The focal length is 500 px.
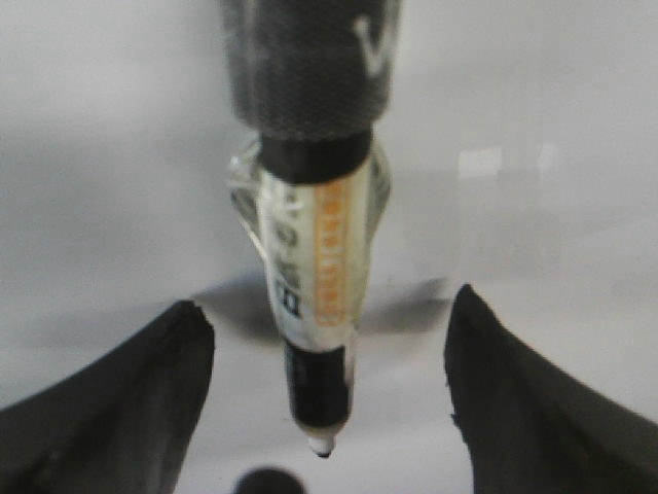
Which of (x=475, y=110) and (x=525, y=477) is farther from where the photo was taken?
(x=475, y=110)

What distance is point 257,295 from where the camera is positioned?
13.7 centimetres

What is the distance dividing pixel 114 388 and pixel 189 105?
0.057 m

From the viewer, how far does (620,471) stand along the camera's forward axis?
62mm

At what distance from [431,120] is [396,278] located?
0.046 metres

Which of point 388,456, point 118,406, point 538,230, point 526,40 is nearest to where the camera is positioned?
point 118,406

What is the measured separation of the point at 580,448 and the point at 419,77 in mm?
73

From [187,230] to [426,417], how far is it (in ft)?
0.367

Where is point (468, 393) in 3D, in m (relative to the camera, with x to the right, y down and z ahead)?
(0.028, 0.034, 0.103)

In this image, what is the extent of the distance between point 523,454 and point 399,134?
65mm

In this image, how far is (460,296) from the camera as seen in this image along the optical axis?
0.112 metres

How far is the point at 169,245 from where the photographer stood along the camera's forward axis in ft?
0.409

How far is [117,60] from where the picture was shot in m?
0.099

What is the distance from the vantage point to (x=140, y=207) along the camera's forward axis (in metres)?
0.118

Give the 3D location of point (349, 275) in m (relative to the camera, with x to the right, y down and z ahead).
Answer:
(0.003, 0.009, 0.088)

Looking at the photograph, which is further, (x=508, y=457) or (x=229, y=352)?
(x=229, y=352)

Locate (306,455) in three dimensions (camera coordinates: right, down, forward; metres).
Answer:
(-0.009, 0.085, 0.188)

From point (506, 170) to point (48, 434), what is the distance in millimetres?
105

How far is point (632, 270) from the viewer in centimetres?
14.8

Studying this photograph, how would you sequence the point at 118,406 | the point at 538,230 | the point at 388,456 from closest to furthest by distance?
the point at 118,406, the point at 538,230, the point at 388,456

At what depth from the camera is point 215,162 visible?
11.3cm

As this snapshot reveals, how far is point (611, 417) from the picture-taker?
71 millimetres

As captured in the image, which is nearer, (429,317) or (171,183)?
(171,183)
